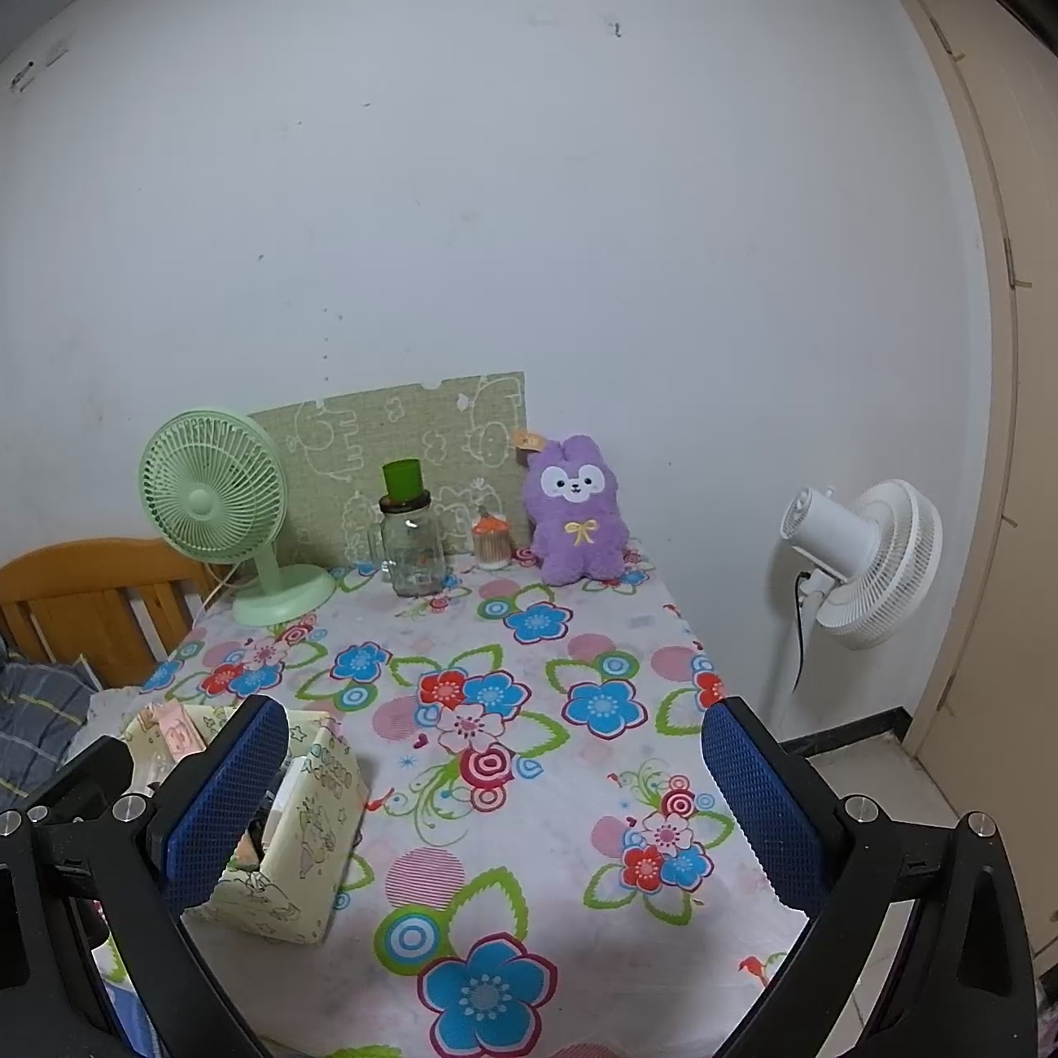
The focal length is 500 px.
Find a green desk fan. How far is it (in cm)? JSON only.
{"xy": [217, 505], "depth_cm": 56.4}
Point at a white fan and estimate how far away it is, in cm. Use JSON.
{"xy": [864, 562], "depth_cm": 62.8}
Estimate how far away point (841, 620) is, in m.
0.65
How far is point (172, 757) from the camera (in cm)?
36.3
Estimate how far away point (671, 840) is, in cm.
31.3
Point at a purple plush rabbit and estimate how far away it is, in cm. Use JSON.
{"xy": [577, 511], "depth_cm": 68.6}
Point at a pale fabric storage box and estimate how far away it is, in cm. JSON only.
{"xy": [311, 831], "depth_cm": 27.5}
